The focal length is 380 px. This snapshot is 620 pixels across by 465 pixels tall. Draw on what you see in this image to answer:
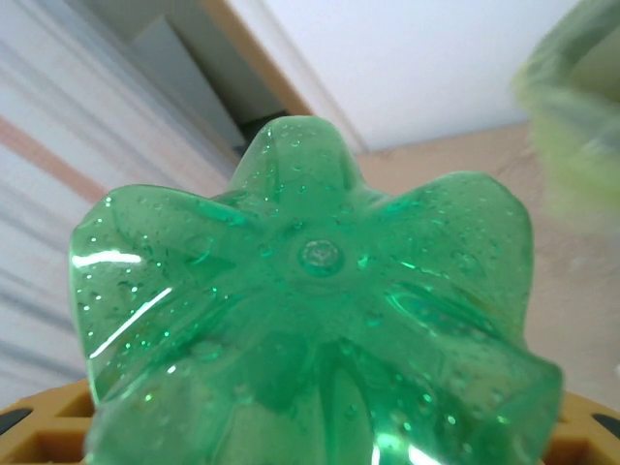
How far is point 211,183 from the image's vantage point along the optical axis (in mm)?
906

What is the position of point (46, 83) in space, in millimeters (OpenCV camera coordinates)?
(-457, -255, 660)

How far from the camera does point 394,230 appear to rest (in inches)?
3.30

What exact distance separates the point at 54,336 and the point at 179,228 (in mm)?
754

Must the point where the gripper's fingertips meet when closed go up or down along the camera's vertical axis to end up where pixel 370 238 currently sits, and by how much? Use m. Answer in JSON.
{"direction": "up", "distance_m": 0.032}

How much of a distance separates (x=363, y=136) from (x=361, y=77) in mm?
151

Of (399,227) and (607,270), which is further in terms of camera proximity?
(607,270)

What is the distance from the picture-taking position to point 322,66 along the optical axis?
2.258ft

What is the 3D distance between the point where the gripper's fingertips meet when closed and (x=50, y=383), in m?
0.77

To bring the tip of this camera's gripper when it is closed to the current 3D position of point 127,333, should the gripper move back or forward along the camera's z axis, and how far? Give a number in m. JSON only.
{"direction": "back", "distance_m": 0.023}

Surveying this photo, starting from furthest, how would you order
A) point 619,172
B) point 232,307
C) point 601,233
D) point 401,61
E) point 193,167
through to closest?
point 193,167
point 401,61
point 601,233
point 619,172
point 232,307

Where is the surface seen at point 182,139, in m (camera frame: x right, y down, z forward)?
(-0.279, -0.203, 0.850)

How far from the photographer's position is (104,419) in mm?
60

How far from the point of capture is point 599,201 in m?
0.18

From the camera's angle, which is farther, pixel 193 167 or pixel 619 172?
pixel 193 167

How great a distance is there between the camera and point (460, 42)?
0.55 m

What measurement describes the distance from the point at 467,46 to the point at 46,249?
76.2cm

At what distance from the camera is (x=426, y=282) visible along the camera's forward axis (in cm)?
7.6

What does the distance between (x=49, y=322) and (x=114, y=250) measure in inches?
29.19

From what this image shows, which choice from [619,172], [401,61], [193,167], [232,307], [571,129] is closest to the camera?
[232,307]

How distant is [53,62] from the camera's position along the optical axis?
0.67 m

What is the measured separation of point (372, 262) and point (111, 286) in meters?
0.05

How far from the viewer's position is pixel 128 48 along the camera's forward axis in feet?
2.46

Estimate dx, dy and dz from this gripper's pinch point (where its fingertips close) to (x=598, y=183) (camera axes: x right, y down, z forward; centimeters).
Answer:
(13.1, -5.5, 7.7)

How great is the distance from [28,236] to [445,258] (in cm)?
76.0

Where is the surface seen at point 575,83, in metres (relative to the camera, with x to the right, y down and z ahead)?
(0.157, -0.086, 0.222)

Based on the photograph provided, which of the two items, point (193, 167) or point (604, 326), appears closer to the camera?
point (604, 326)
